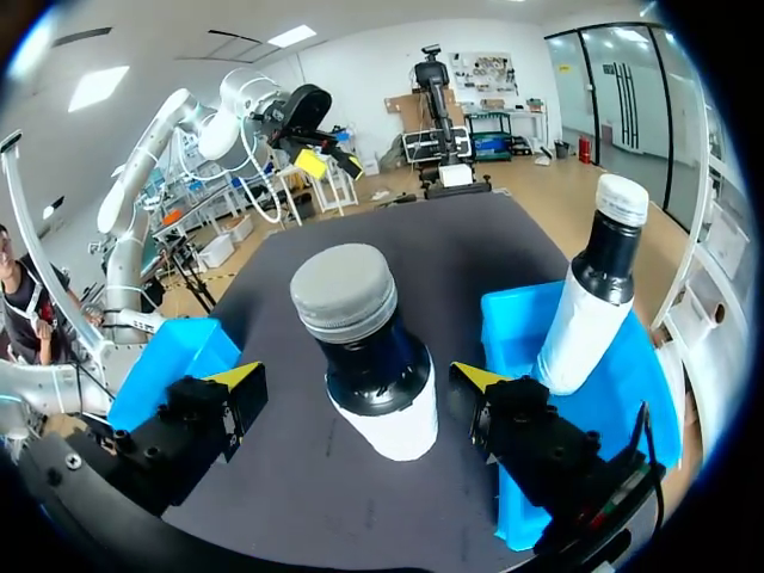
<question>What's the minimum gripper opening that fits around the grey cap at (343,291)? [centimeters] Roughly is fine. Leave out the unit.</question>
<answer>4</answer>
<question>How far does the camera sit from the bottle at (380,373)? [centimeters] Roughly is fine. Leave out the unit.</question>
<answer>11</answer>
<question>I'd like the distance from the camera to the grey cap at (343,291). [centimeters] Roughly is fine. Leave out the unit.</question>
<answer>9</answer>
